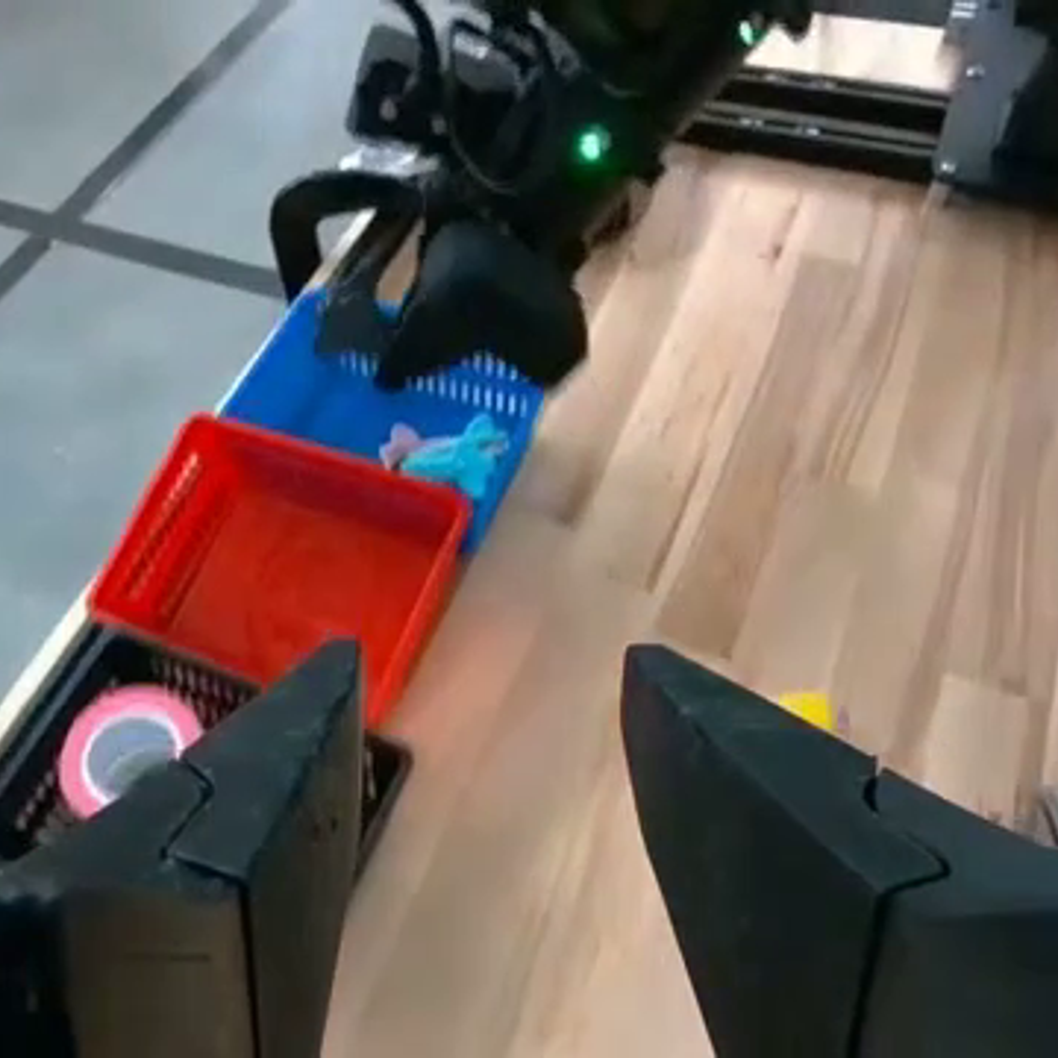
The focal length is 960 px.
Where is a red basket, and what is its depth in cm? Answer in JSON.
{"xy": [289, 548], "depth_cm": 49.5}
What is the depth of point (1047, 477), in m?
0.477
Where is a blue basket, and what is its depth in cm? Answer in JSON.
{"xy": [307, 395], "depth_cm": 54.7}
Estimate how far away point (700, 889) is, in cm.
8.5
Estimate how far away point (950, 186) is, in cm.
59.6
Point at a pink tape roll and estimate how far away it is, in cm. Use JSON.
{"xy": [139, 724], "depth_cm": 40.5}
